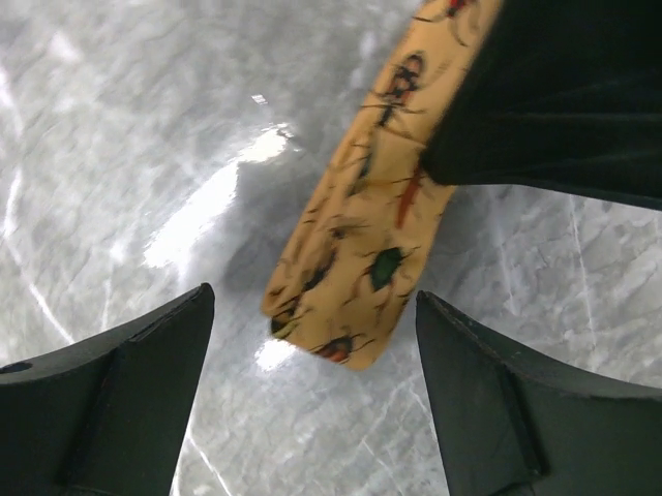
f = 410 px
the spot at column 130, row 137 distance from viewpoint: 6 in
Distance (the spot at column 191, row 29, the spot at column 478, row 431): 6 in
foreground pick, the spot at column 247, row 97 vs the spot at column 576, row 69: the spot at column 576, row 69
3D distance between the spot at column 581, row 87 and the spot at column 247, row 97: 4 in
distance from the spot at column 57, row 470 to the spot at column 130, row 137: 5 in
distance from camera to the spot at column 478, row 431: 3 in
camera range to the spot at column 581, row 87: 3 in
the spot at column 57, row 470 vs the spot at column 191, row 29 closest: the spot at column 57, row 470
